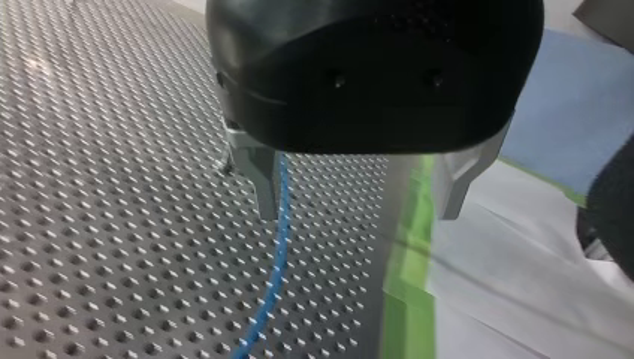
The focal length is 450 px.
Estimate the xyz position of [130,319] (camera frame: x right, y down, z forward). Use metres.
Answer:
(-0.127, 0.083, 0.302)

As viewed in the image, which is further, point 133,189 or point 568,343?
point 568,343

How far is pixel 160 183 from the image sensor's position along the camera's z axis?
1.375 feet

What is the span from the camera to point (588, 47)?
110.4 centimetres

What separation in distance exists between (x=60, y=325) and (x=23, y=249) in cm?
6.9

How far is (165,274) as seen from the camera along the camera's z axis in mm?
344

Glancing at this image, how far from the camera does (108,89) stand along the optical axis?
19.86 inches

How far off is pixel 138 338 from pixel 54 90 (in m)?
0.307

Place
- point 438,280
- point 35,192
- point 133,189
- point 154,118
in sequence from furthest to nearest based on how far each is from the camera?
point 154,118 → point 438,280 → point 133,189 → point 35,192

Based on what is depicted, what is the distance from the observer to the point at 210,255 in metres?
0.373

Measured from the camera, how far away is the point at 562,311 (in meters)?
0.523

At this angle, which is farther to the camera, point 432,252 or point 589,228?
point 589,228

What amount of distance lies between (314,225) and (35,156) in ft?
0.834

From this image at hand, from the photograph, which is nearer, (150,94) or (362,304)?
(362,304)

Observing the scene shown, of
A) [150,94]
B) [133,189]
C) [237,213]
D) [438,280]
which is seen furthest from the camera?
[150,94]

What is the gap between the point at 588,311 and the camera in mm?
547

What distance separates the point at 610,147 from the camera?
95.1 cm

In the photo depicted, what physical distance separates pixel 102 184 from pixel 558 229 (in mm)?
644

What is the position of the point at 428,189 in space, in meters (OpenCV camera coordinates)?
(0.141, -0.006, 0.604)

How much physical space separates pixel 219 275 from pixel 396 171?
32.6 cm

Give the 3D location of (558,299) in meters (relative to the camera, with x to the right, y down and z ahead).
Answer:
(0.280, 0.126, 0.541)

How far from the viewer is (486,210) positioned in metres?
0.640

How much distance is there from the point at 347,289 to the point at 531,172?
0.559 meters
